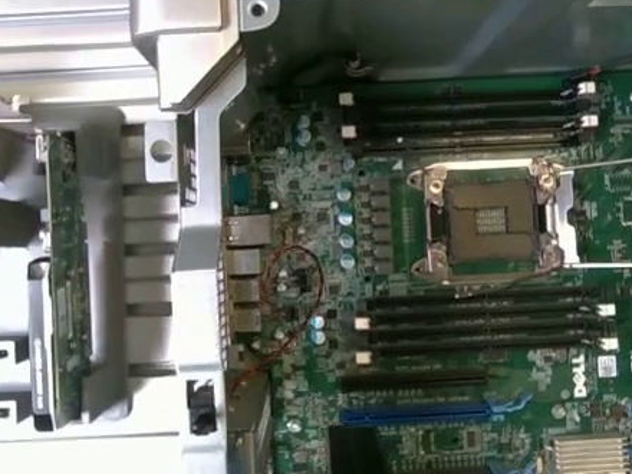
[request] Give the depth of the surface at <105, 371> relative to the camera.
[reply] 14.1 inches from the camera.
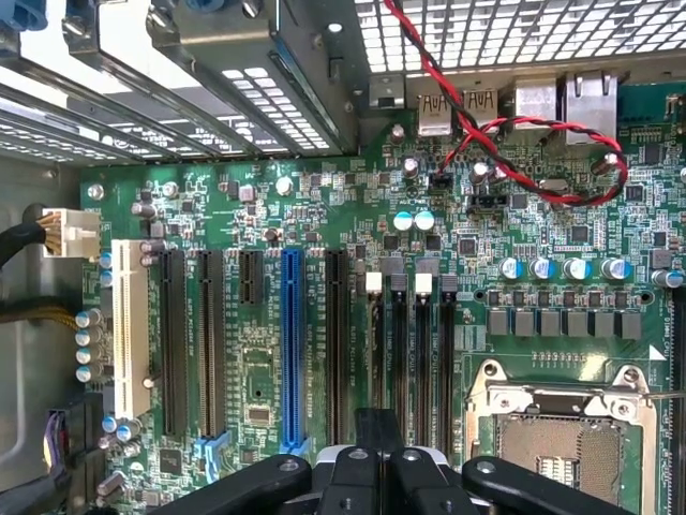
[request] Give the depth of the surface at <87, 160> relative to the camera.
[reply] 7.9 inches from the camera.
